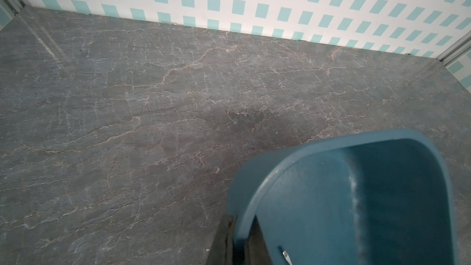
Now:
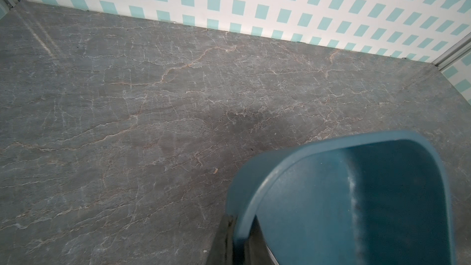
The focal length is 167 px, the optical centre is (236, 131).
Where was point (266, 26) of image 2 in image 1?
[266, 25]
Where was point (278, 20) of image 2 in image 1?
[279, 18]
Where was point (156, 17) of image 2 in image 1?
[157, 19]
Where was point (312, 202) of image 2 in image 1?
[313, 200]
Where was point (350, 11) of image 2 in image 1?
[351, 7]
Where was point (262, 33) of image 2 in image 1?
[262, 32]
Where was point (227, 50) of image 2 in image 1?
[227, 50]
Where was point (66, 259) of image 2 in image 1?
[72, 258]
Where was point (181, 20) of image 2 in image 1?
[182, 21]
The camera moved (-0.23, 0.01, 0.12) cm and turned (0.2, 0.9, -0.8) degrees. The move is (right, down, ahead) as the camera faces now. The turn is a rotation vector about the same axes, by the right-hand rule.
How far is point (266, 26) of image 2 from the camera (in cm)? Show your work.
Match in image 1: (266, 25)
Lens distortion: small, but non-square pixels can throw off triangulation
Estimated depth ~ 44.8 cm
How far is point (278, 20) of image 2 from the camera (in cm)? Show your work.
Match in image 1: (279, 18)
Lens distortion: small, but non-square pixels can throw off triangulation
Estimated depth ~ 43.8 cm
